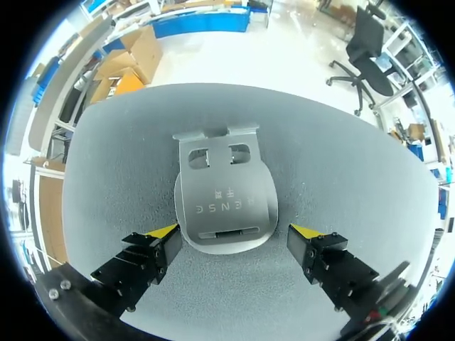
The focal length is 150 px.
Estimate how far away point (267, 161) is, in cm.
12.9
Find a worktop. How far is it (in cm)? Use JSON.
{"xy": [106, 185], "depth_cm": 12.3}
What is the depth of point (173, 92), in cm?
13.6
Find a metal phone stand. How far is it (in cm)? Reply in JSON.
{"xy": [225, 198], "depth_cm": 10.1}
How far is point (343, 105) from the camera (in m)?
0.980
